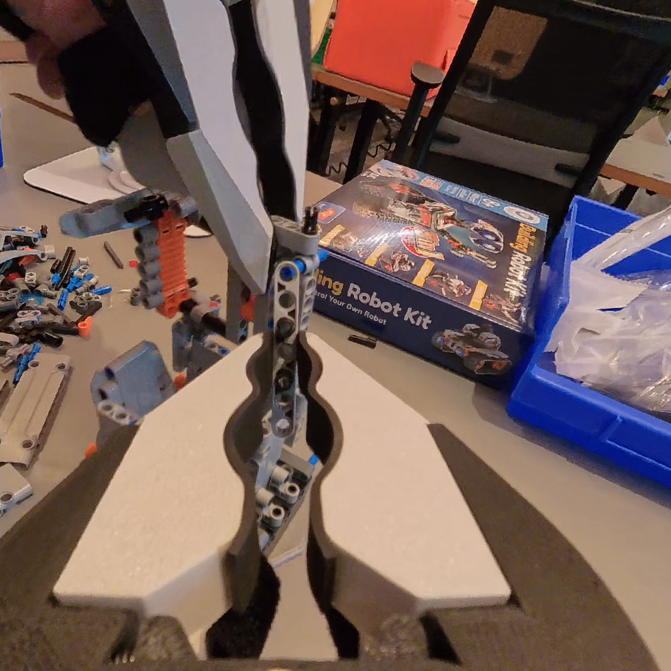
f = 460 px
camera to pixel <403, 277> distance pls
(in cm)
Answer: 38.9cm
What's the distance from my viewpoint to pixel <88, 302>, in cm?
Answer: 34.6cm
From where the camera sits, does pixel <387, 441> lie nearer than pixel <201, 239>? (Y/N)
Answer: Y
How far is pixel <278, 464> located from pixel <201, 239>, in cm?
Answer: 33.9cm
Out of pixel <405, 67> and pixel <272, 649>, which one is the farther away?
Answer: Pixel <405, 67>
